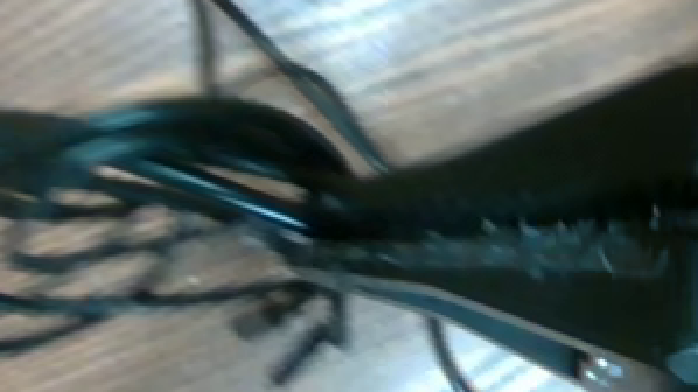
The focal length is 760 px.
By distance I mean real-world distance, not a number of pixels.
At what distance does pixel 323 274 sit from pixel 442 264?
29 millimetres

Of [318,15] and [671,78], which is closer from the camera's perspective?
[671,78]

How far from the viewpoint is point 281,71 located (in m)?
0.31

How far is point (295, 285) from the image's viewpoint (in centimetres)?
32.4

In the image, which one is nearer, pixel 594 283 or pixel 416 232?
pixel 594 283

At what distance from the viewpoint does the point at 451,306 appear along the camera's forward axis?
14.0 cm

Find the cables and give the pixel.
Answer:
(85, 171)

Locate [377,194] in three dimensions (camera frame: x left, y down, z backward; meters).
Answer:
(-0.005, 0.000, -0.138)

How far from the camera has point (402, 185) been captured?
135mm

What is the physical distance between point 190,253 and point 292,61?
0.09 metres

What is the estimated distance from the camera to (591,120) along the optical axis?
11.9 centimetres

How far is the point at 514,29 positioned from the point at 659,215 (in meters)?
0.21

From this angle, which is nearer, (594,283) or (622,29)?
(594,283)

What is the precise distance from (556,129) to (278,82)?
20.3 centimetres

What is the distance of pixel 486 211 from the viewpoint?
0.12 m

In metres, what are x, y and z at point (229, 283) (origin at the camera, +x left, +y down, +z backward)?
(0.049, 0.037, -0.323)

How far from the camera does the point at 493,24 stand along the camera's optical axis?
1.025ft

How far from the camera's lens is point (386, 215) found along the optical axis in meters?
0.14
